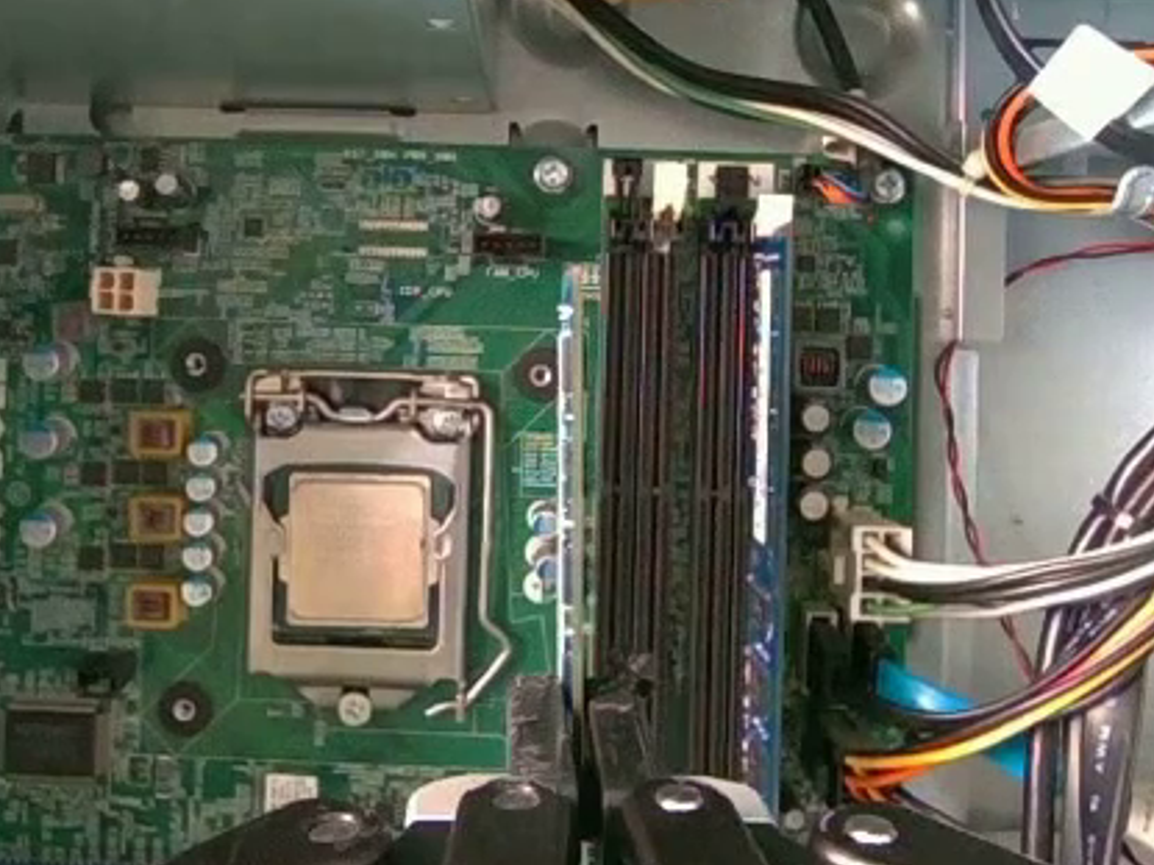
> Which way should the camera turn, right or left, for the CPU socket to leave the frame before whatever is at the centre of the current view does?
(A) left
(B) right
B
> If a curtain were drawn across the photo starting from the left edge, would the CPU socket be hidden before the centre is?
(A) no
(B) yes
B
